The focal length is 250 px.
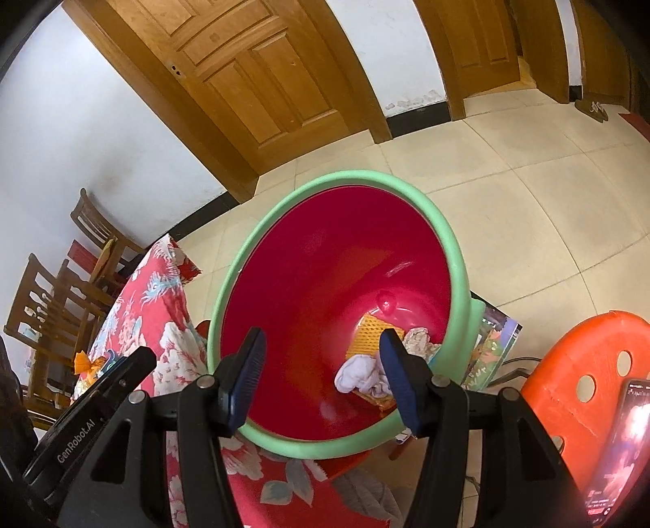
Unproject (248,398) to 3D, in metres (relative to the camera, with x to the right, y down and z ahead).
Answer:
(-0.028, 0.048, 0.081)

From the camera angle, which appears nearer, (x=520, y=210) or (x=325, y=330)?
(x=325, y=330)

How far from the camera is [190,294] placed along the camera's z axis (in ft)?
4.18

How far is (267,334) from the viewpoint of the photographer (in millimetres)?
302

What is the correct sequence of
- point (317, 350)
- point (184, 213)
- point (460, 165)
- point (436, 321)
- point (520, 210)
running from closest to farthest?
point (436, 321)
point (317, 350)
point (520, 210)
point (460, 165)
point (184, 213)

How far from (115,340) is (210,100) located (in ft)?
4.45

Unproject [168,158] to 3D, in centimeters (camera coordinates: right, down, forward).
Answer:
(-90.1, -64.9, 115.2)

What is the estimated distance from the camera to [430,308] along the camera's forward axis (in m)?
0.35

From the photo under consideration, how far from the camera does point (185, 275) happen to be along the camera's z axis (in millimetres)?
454

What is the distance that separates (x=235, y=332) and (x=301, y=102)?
1.33 m

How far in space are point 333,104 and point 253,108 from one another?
0.45 m

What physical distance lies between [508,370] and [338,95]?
1.42 meters

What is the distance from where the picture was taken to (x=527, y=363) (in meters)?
0.45

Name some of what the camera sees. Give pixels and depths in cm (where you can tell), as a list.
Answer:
- white tissue [360, 376]: 31.3 cm
- yellow foam net [372, 335]
- lit phone [626, 439]
- colourful printed sheet [492, 345]: 30.9 cm
- orange plastic stool [589, 366]

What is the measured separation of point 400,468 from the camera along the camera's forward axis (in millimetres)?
449

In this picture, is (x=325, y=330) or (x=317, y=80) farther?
(x=317, y=80)

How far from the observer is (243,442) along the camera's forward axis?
154mm

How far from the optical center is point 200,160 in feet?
3.87
